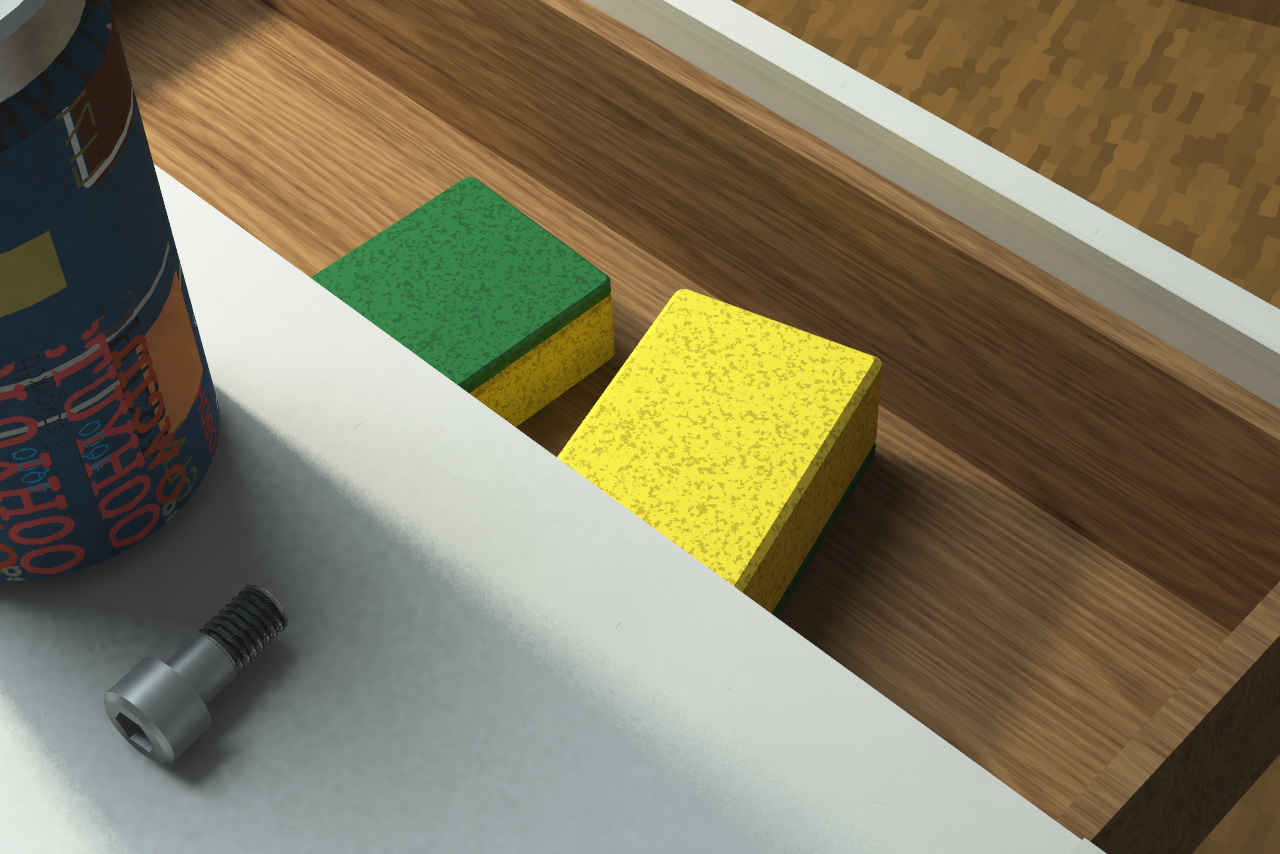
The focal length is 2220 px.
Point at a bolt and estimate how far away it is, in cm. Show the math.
Location: (192, 677)
Edge pixels: (127, 740), (271, 595)
Size in the image = √((271 − 127)² + (740 − 595)²) = 204 px
Actual size ≈ 4.0 cm
Depth = focal length × actual size ÷ size in the image = 2220 × 4.0 ÷ 204 = 43.5 cm
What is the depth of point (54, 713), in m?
0.443
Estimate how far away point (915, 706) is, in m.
0.559
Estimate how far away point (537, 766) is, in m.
0.432
